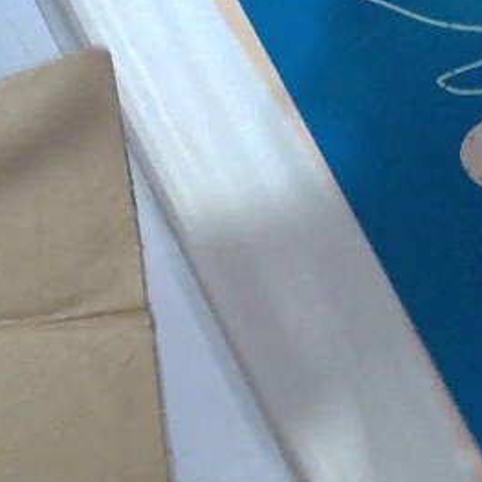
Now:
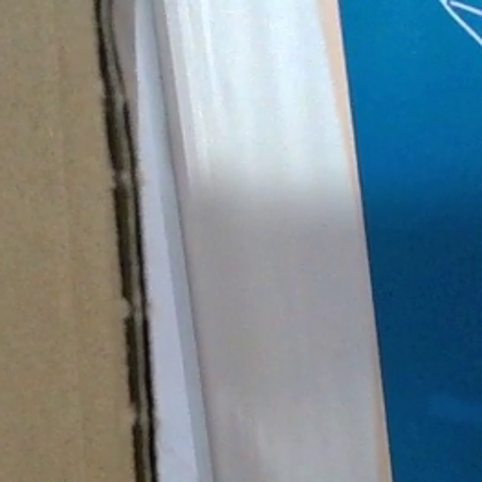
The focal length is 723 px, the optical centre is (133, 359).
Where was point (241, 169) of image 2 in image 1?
[228, 206]
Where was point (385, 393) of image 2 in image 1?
[438, 366]
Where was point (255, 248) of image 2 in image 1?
[267, 273]
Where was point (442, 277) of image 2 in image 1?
[444, 233]
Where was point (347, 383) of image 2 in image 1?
[398, 371]
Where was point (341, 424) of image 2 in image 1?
[409, 413]
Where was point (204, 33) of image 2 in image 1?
[154, 101]
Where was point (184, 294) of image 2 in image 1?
[219, 340]
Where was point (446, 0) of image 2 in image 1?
out of view
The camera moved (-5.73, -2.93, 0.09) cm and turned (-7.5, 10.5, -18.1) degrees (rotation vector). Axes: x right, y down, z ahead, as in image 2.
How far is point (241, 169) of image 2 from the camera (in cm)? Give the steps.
Match in image 1: (228, 206)
Lens distortion: small
Without the rotation = (228, 206) rotated by (7.5, -10.5, 18.1) degrees = (157, 125)
Disparity in x = 157 - 241 = -84 px
Pixels from centre = 157 - 133 = 24 px
Depth = (focal length * move right - pixels from centre * move ahead) / disparity = (723 * (-5.73) - 24 * 0.09) / (-84) = (-4142.79 - 2.16) / (-84) = -4144.95 / (-84) = 49.3 cm
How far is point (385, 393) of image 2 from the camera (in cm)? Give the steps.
Match in image 1: (438, 366)
Lens distortion: small
Without the rotation = (438, 366) rotated by (7.5, -10.5, 18.1) degrees = (292, 344)
Disparity in x = 292 - 385 = -93 px
Pixels from centre = 292 - 133 = 159 px
Depth = (focal length * move right - pixels from centre * move ahead) / disparity = (723 * (-5.73) - 159 * 0.09) / (-93) = (-4142.79 - 14.31) / (-93) = -4157.1 / (-93) = 44.7 cm
